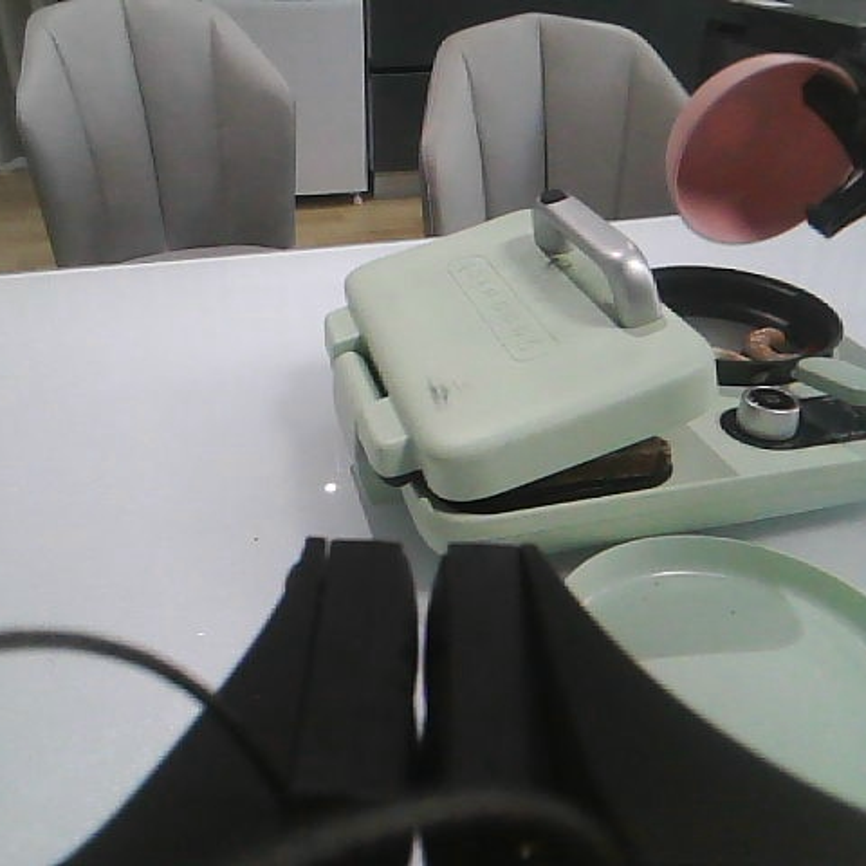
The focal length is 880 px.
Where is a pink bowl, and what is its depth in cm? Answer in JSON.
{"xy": [751, 157], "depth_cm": 61.8}
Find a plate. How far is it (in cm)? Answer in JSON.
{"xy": [780, 654], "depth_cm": 44.6}
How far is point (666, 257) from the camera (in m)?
0.942
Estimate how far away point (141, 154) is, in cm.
165.8
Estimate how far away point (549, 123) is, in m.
1.462
